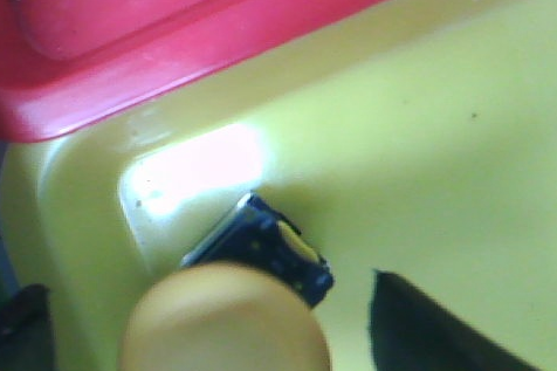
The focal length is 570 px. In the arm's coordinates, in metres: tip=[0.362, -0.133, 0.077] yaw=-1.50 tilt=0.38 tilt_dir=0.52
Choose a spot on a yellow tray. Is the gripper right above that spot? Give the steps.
Yellow tray: pixel (442, 134)
Where the gripper would land: (216, 323)
Offset right in the image ≈ 0.057 m
Offset up in the image ≈ 0.039 m
Image right, in the arm's axes = (cos(yaw), sin(yaw)) = (cos(-1.50), sin(-1.50)) = (0.071, -0.997)
Image up, in the arm's axes = (-sin(yaw), cos(yaw)) = (0.997, 0.071)
Move = offset right * image right + offset up * image up = 0.057 * (0.071, -0.997) + 0.039 * (0.997, 0.071) = (0.043, -0.054) m
New position = tip + move = (0.362, -0.133) + (0.043, -0.054) = (0.405, -0.187) m
Length of the move = sqrt(0.043^2 + (-0.054)^2) = 0.069 m
Lined up (within 0.02 m)? 0.069 >= 0.02, so no
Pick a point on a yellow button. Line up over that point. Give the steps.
Yellow button: pixel (228, 356)
Where the gripper would land: (216, 323)
Offset right in the image ≈ 0.005 m
Offset up in the image ≈ 0.000 m
Image right, in the arm's axes = (cos(yaw), sin(yaw)) = (cos(-1.50), sin(-1.50)) = (0.071, -0.997)
Image up, in the arm's axes = (-sin(yaw), cos(yaw)) = (0.997, 0.071)
Move = offset right * image right + offset up * image up = 0.005 * (0.071, -0.997) + 0.000 * (0.997, 0.071) = (0.000, -0.005) m
New position = tip + move = (0.362, -0.133) + (0.000, -0.005) = (0.362, -0.138) m
Length of the move = sqrt(0.000^2 + (-0.005)^2) = 0.005 m
Lined up before moving (within 0.02 m)? 0.005 < 0.02, so yes
